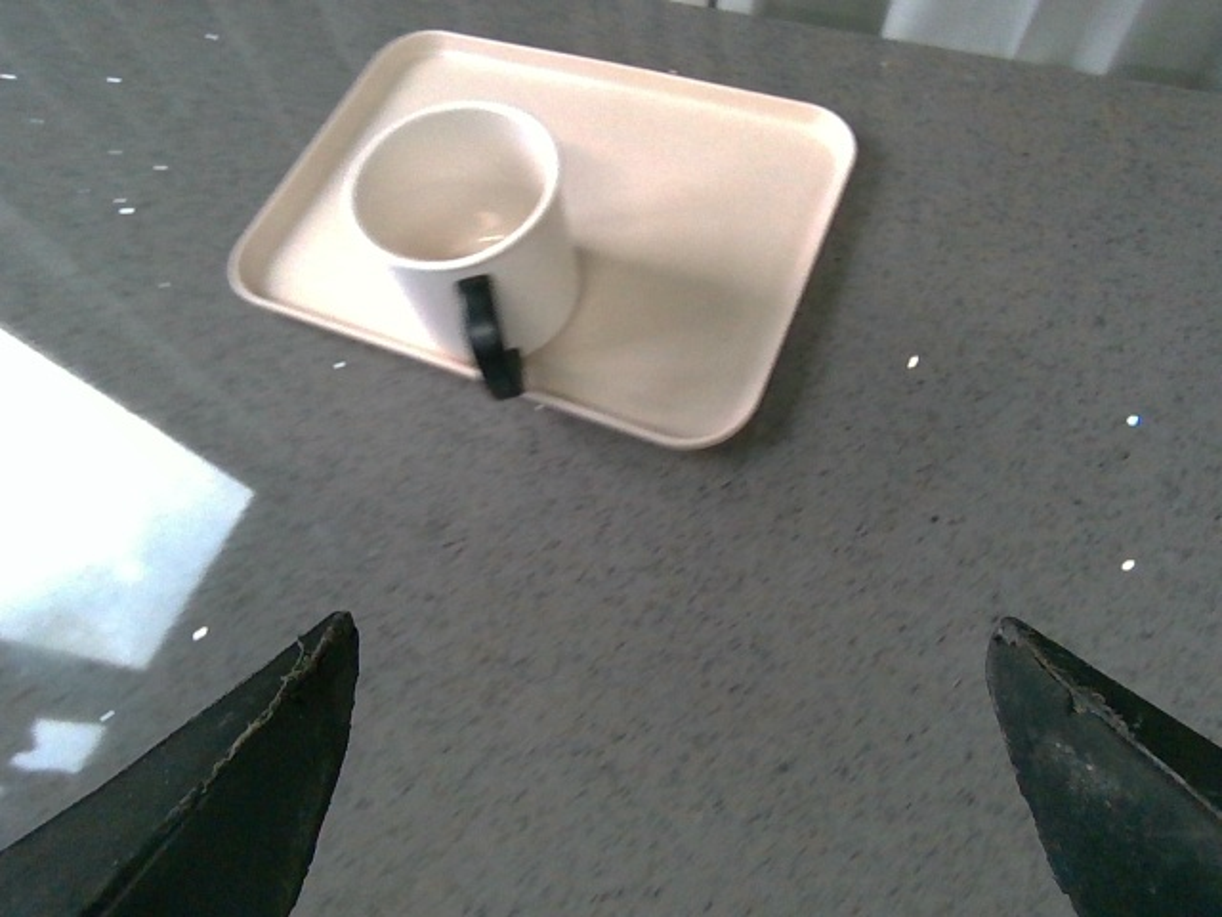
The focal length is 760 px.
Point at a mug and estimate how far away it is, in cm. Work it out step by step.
Position in the image: (455, 186)
Endpoints: (410, 115), (555, 333)
Apparent size = sqrt((555 - 410)^2 + (333 - 115)^2) = 262 px
Actual size ≈ 11.8 cm
Depth = focal length * actual size / apparent size = 760 * 11.8 / 262 = 34.2 cm
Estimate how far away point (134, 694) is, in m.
0.338
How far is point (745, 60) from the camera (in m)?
0.464
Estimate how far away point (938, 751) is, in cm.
29.3
